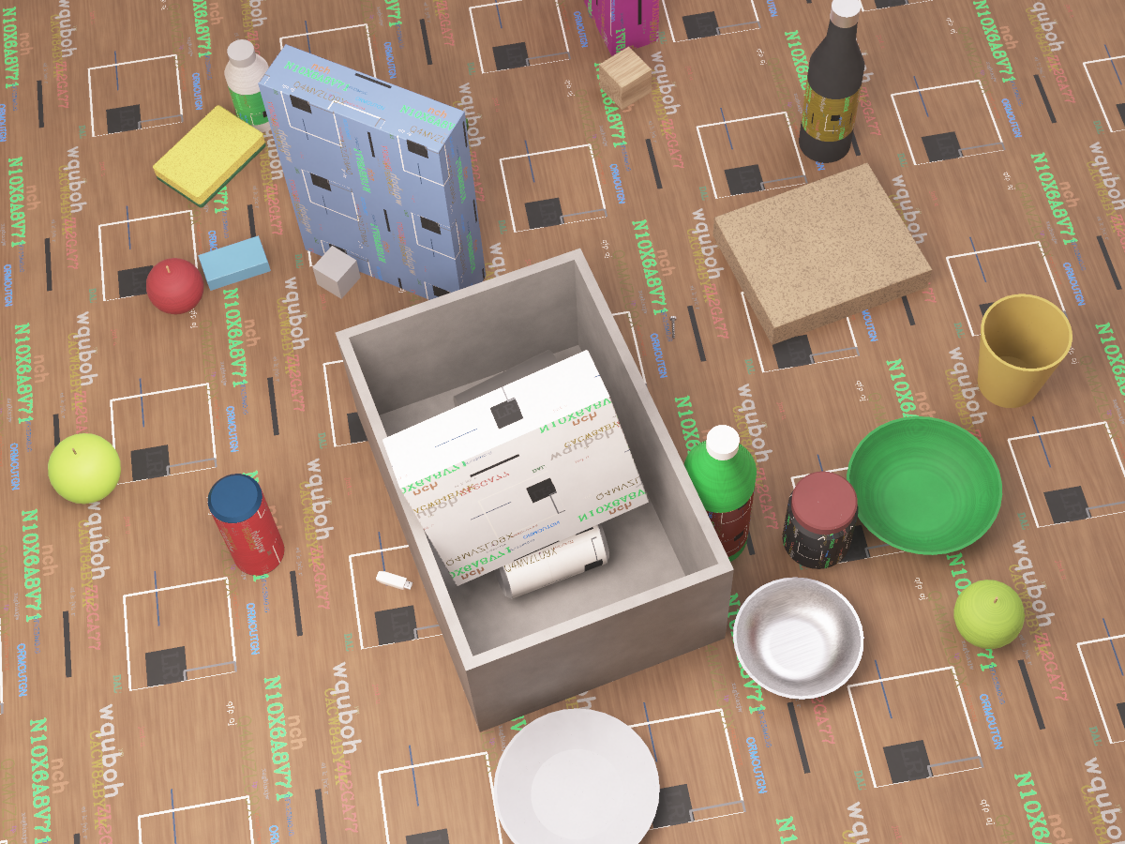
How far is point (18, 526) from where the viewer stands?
6.111 feet

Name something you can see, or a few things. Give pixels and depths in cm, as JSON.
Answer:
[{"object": "cube", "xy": [625, 78], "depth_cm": 206.1}, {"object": "jar", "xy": [820, 519], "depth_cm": 173.1}]

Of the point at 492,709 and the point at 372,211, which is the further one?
the point at 372,211

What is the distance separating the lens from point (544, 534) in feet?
5.633

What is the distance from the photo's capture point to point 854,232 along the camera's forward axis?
1958mm

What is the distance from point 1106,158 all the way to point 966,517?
1.635 ft

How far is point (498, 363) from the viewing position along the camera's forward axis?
191.0cm

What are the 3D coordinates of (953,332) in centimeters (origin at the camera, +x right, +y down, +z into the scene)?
(42.4, -9.7, 193.6)

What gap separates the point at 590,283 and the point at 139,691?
603 mm

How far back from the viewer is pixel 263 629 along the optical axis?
1.799 m

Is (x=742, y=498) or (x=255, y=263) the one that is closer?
(x=742, y=498)

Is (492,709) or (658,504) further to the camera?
(658,504)

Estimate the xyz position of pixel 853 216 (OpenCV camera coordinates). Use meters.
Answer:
(0.320, -0.227, 1.968)

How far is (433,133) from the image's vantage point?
1.720m

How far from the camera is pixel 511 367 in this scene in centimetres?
192.7

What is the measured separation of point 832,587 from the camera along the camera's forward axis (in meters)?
1.800

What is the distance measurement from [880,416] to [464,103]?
2.042 feet

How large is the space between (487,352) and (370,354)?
0.464 feet
